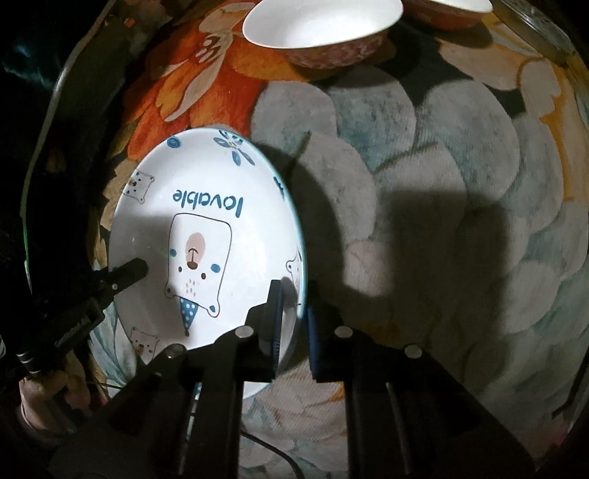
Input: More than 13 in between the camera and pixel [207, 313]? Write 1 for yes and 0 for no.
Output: 0
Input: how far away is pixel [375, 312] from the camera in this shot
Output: The camera sees pixel [375, 312] at a depth of 4.7 in.
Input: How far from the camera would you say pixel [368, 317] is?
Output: The distance from the camera to pixel [368, 317] comes out to 4.7 in.
